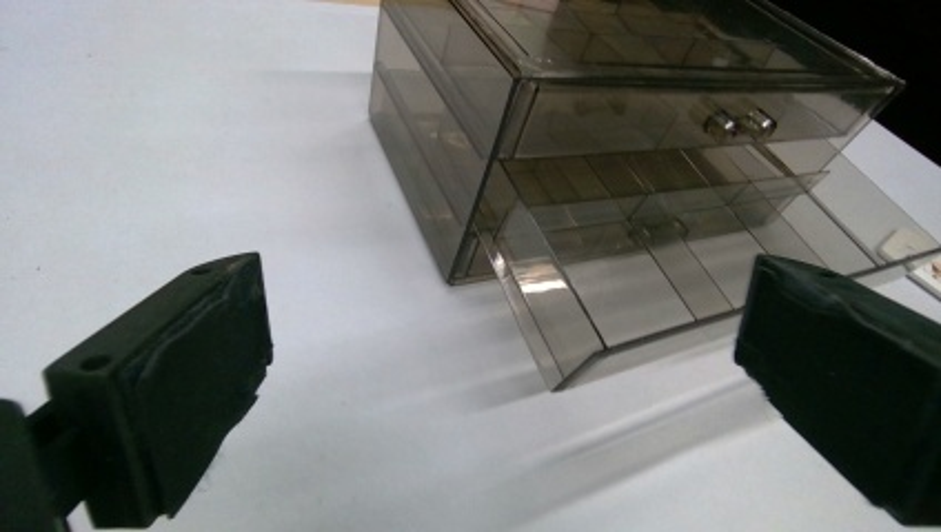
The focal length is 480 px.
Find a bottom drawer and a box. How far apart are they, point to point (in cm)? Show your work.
Bottom drawer: pixel (666, 275), depth ≈ 26.4 cm
Box: pixel (578, 100), depth ≈ 16.4 cm
Offset across the image ≈ 9.4 cm
Depth offset = 26.4 - 16.4 = 10.0 cm
Total distance = √(offset across the image² + depth offset²) = √(9.4² + 10.0²) = 13.7 cm
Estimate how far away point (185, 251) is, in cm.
19.8
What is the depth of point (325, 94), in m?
0.292
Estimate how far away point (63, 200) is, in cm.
19.9
